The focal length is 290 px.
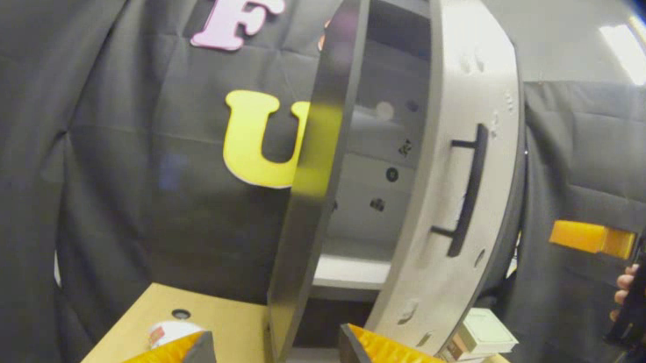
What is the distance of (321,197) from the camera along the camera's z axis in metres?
0.446

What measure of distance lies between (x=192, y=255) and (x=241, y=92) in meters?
0.640

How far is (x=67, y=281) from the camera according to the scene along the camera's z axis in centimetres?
64.0

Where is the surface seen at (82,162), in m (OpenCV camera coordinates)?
(-0.780, -0.086, 0.667)

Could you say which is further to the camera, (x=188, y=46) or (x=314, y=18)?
(x=314, y=18)

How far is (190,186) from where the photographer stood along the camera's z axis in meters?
0.810

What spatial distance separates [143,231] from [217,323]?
1.379ft

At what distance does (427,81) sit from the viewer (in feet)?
2.624

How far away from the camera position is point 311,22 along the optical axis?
0.928m

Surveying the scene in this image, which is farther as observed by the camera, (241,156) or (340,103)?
(241,156)

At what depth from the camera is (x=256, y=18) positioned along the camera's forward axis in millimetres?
872

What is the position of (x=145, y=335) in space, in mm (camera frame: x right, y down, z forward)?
(-441, 454, 509)

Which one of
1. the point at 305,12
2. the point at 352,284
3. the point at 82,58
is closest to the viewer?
the point at 352,284

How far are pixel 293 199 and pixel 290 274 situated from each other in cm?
22.6

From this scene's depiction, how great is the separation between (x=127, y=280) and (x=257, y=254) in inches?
19.05

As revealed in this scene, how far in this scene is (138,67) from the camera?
0.738m

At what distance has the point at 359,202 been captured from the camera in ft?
2.493

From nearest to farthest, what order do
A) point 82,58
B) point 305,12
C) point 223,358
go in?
point 223,358 < point 82,58 < point 305,12

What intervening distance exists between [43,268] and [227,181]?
74.2 cm

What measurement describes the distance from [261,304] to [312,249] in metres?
0.622

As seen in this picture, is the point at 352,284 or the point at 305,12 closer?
the point at 352,284

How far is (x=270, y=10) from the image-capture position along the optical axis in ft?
2.908

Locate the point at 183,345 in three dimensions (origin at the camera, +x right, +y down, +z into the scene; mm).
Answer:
(-67, 96, 107)
